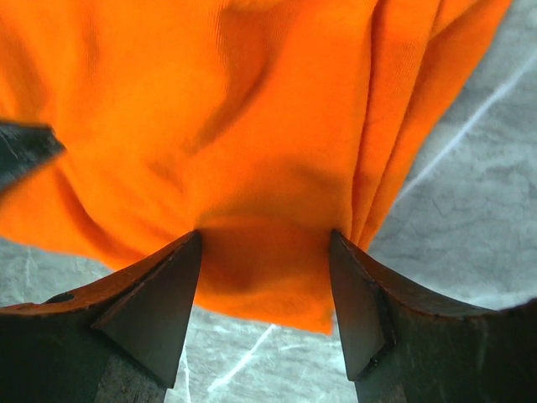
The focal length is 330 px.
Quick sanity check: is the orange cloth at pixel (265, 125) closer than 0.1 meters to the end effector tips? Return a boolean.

True

